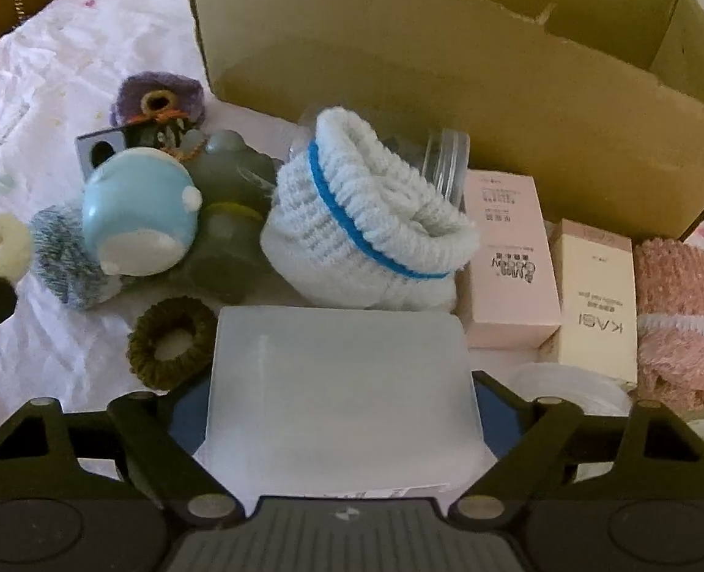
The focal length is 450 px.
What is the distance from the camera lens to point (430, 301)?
16.1cm

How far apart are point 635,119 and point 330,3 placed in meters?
0.14

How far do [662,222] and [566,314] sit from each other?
0.08 m

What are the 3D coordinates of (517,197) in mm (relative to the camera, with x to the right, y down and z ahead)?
(76, -40, 196)

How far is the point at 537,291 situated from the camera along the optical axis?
0.17 metres

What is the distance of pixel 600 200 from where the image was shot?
195 millimetres

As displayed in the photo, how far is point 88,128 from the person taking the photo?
25.0 cm

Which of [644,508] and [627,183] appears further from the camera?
[627,183]

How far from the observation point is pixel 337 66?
0.664ft

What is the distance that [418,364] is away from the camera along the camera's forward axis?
13.2 centimetres

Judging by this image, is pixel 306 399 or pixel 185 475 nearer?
pixel 185 475

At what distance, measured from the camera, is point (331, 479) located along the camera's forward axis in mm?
109

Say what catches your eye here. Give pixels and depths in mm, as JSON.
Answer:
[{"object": "frosted plastic box", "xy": [339, 394], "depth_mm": 123}]

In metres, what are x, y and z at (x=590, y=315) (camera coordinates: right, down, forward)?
(0.101, 0.013, 0.174)

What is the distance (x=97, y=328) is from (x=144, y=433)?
137mm

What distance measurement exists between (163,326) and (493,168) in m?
0.17

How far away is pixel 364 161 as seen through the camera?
140 millimetres

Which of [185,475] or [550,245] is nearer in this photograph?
[185,475]
